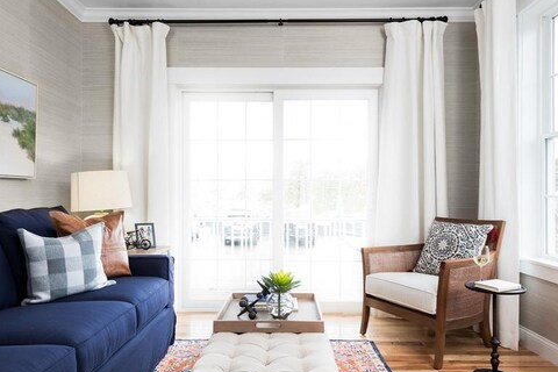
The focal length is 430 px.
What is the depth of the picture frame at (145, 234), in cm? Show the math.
Edges: (148, 222), (148, 247)
Actual span ≈ 21.5 cm
Span in pixels = 247 - 222 = 25 px
Distance from the camera = focal length × actual span / span in pixels = 430 × 21.5 / 25 = 369.8 cm
